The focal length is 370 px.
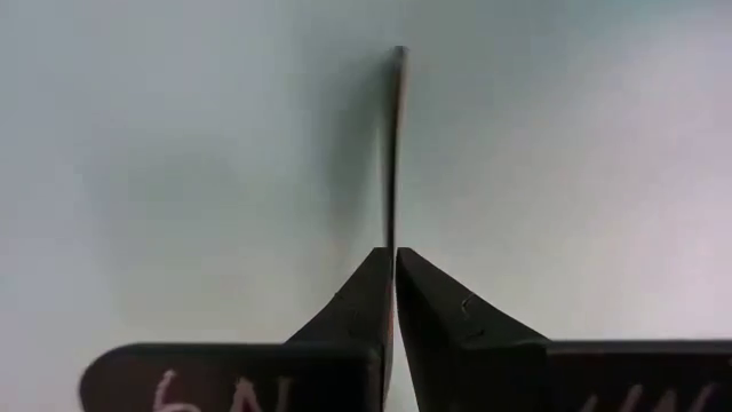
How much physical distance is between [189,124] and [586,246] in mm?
142

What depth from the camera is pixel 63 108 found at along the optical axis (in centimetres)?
10.2

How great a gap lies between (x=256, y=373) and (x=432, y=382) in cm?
4.7

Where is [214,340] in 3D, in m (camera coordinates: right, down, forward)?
(-0.052, 0.049, 0.130)

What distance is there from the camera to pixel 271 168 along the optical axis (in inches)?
4.50

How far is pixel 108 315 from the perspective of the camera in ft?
0.403

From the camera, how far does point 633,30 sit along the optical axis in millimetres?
115

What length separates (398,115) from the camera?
0.374 feet

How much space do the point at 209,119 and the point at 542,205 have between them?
4.42 inches

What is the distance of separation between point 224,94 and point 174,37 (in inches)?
0.75

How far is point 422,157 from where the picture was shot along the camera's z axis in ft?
0.390

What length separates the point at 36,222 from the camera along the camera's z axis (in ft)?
0.364

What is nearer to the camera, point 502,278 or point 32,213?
point 32,213

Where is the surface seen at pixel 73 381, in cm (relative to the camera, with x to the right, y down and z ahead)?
(-10.1, 6.3, 12.9)

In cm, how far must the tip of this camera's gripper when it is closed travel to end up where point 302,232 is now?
3.4

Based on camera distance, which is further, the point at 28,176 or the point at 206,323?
the point at 206,323

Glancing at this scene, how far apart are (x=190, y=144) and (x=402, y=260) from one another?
0.070 metres

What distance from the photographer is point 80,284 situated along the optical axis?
0.118m

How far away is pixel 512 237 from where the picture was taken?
0.132m

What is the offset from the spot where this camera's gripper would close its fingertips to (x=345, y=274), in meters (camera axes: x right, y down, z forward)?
(-0.017, 0.006, 0.019)

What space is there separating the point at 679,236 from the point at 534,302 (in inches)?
2.41

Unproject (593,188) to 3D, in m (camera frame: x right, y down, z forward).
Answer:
(0.081, -0.005, 0.130)

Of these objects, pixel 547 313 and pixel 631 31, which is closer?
pixel 631 31

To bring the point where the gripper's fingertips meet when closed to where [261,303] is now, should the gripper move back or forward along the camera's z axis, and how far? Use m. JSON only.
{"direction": "forward", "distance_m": 0.019}

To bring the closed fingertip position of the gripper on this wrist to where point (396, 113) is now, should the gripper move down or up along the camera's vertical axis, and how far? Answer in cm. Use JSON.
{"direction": "up", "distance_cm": 4.5}
